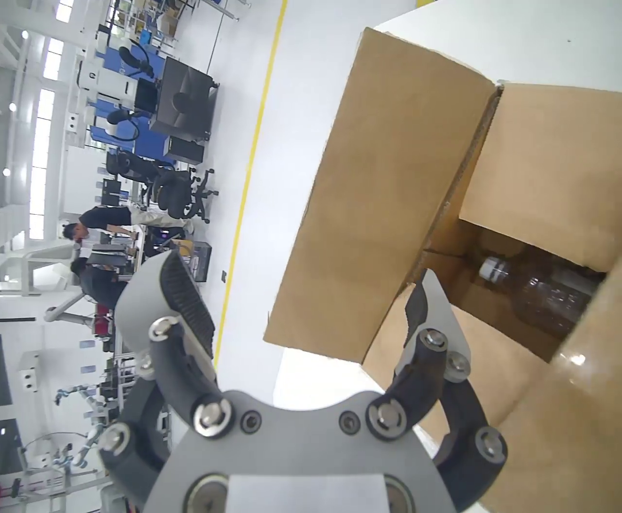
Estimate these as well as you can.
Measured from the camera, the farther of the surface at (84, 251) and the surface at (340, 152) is the surface at (84, 251).
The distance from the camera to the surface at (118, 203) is 13.3 ft.
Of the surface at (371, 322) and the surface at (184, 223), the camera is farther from the surface at (184, 223).
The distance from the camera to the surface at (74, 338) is 15.3 ft.
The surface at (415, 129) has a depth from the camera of 0.6 ft.
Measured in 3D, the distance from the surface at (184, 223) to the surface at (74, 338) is 13.9 ft.
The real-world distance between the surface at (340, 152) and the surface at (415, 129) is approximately 0.2 ft.
